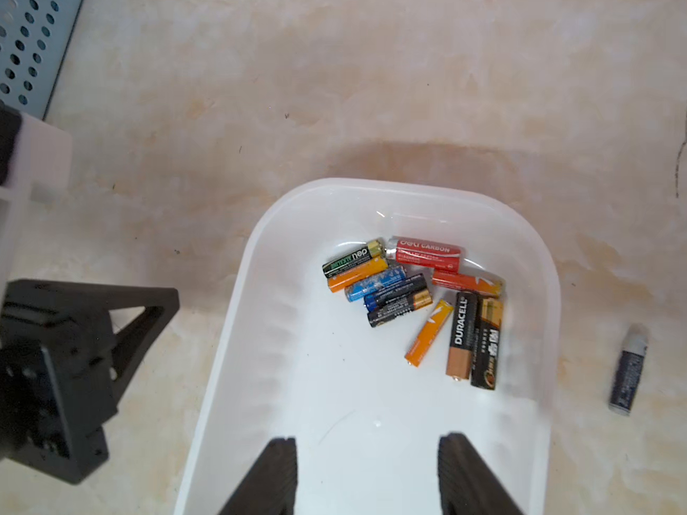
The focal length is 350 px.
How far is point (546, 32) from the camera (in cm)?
27.1
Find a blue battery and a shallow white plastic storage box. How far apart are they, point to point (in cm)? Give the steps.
Blue battery: pixel (393, 275), depth ≈ 23.8 cm
Shallow white plastic storage box: pixel (315, 378), depth ≈ 24.2 cm
Difference in the image plane ≈ 8.4 cm
Depth difference = 24.2 - 23.8 = 0.4 cm
Straight-line distance = √(difference in the image plane² + depth difference²) = √(8.4² + 0.4²) = 8.4 cm
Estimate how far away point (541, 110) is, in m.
0.257
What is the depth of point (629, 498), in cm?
19.1
